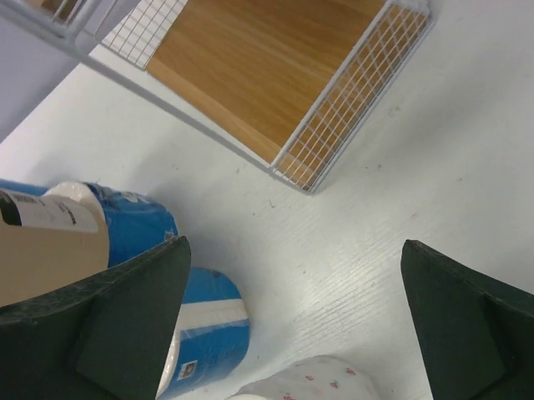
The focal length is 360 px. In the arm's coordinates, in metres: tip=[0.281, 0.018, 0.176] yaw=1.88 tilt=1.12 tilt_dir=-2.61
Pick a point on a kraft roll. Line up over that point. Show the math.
Kraft roll: pixel (27, 239)
Going straight down, the gripper lands at: (384, 259)
Offset right in the picture ≈ -0.198 m
Offset up in the picture ≈ 0.010 m
Picture right, in the arm's axes = (cos(yaw), sin(yaw)) = (cos(1.88), sin(1.88)) = (-0.304, 0.953)
Picture up, in the arm's axes = (-sin(yaw), cos(yaw)) = (-0.953, -0.304)
Move = offset right × picture right + offset up × picture up = -0.198 × (-0.304, 0.953) + 0.010 × (-0.953, -0.304) = (0.051, -0.192) m
Goal = tip + move = (0.281, 0.018) + (0.051, -0.192) = (0.332, -0.174) m
Distance to move = √(0.051² + (-0.192)²) = 0.199 m
Lined up before moving (within 0.02 m)? 0.199 ≥ 0.02, so no
